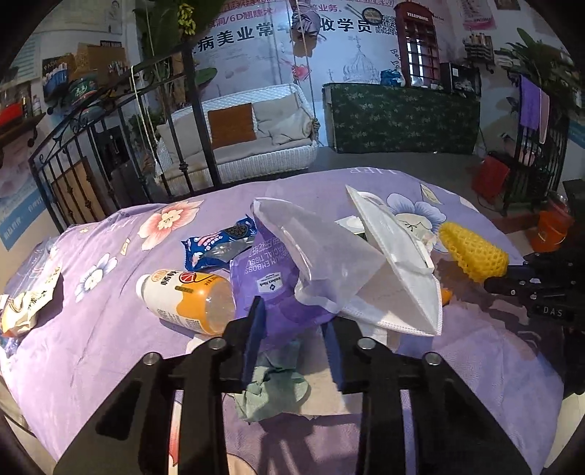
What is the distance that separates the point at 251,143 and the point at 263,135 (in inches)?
7.68

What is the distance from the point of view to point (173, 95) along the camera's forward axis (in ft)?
5.193

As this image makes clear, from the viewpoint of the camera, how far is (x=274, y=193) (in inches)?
16.75

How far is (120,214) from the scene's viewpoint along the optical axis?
1.677ft

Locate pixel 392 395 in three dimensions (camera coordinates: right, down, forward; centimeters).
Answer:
(2.9, 4.4, 5.1)

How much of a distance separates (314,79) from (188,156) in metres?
1.591

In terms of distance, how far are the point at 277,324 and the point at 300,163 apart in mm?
1350

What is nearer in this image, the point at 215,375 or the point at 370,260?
the point at 215,375

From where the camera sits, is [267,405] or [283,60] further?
[283,60]

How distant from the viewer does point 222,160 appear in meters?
1.302

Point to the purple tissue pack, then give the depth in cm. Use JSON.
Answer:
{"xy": [270, 285], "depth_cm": 11.6}

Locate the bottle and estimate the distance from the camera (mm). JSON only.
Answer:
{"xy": [186, 296], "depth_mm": 182}

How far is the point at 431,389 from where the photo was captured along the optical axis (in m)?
0.051

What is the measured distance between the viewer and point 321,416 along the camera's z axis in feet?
0.438

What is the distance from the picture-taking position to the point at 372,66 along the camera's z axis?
181.5 cm

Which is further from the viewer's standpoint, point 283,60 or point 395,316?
point 283,60

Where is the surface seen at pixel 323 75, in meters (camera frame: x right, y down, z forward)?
(0.329, -1.871, 1.928)

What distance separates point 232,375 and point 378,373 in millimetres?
49

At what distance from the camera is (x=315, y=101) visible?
6.974ft
